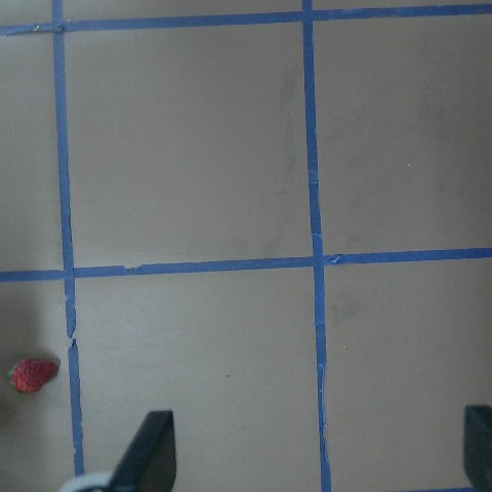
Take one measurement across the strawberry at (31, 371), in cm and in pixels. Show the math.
Physical size ≈ 3.0 cm
Edges: (22, 361), (43, 385)
Size in the image = √((43 − 22)² + (385 − 361)²) = 32 px
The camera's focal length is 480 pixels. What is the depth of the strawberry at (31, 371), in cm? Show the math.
Depth = focal length × physical size / size in the image = 480 × 3.0 / 32 = 45.0 cm
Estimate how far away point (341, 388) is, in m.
0.467
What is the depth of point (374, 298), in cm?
46.5
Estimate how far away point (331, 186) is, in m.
0.462
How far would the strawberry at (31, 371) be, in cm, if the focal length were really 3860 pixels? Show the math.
Depth = focal length × physical size / size in the image = 3860 × 3.0 / 32 = 361.9 cm
